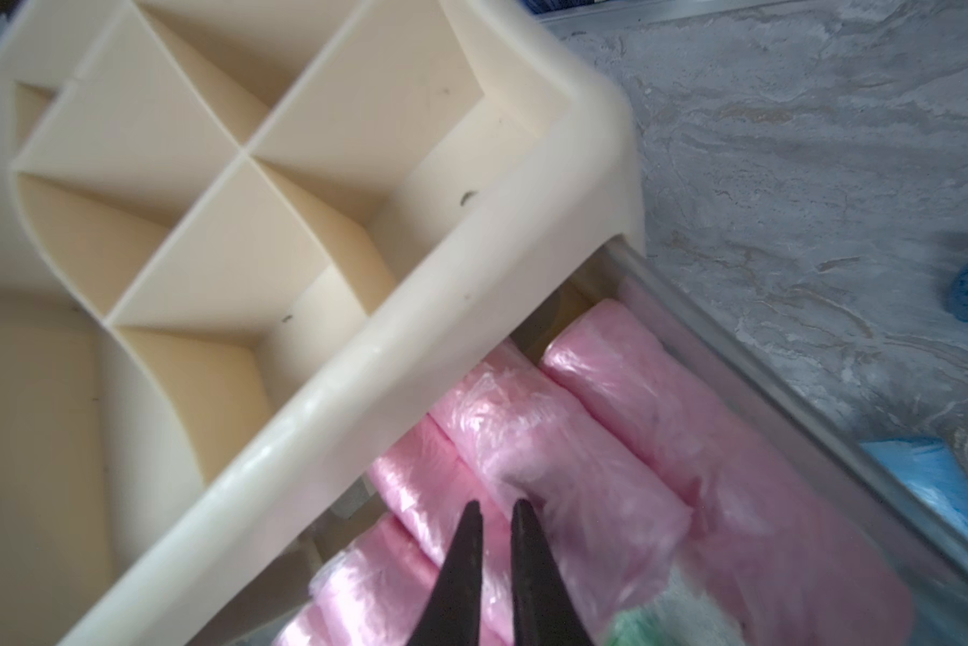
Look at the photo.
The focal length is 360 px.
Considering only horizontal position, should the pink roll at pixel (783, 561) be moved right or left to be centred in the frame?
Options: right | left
left
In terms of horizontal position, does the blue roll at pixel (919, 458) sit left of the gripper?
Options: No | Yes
No
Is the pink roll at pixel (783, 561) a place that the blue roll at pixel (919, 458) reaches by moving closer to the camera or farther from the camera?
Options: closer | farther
closer
